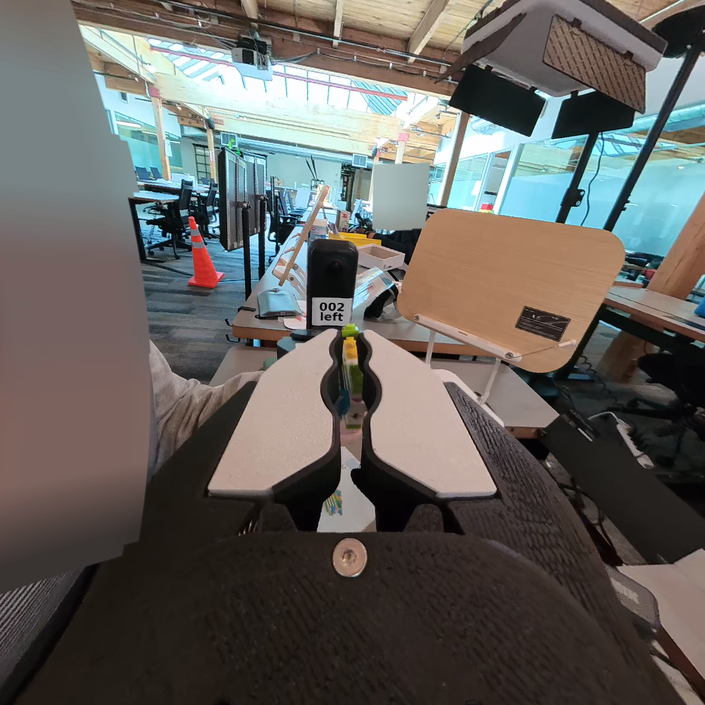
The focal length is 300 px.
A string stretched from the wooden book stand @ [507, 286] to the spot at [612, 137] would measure 5.961m.
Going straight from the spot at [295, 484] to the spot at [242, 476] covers 0.012m.
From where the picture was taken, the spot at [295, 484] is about 0.066m away.
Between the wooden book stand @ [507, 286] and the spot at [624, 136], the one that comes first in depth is the wooden book stand @ [507, 286].
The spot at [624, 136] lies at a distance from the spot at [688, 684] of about 6.226m.
